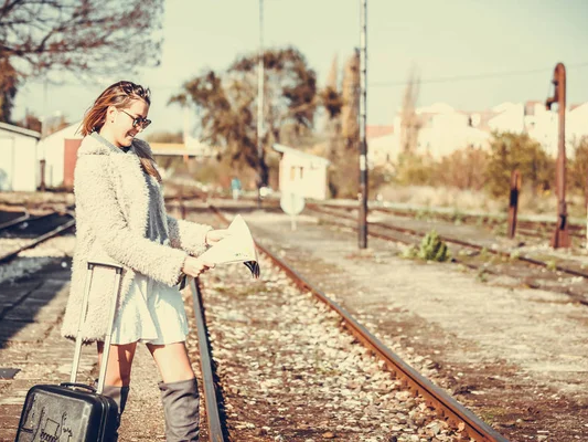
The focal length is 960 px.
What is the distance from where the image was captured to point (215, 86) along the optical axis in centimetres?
6725

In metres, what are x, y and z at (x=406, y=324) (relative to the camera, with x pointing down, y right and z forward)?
(1.14, 1.24, 10.66)

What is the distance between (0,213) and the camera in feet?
109

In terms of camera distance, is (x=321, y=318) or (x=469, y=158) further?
(x=469, y=158)

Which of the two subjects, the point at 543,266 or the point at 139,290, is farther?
the point at 543,266

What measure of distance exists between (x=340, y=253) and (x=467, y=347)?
37.4 ft

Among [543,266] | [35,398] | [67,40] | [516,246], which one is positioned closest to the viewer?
[35,398]

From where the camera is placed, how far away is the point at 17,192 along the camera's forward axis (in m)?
56.4

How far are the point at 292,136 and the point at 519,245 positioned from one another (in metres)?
54.8

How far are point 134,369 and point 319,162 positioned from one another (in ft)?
192

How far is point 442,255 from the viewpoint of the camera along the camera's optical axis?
18905mm

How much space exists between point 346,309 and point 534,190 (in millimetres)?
36047

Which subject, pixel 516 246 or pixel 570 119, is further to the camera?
pixel 570 119

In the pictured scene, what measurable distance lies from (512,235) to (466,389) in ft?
61.3

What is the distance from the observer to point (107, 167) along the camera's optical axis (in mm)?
3791

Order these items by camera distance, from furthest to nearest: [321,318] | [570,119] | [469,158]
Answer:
[469,158]
[570,119]
[321,318]

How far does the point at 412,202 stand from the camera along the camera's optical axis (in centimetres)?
5456

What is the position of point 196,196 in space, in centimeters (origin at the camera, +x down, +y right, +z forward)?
(-153, -597, 5925)

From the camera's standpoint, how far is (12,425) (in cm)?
581

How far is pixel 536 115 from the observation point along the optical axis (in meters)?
30.4

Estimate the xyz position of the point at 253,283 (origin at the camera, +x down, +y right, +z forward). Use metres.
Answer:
(0.94, -0.62, 14.62)

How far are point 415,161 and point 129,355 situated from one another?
188 feet

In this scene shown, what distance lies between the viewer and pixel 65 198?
50.7 m
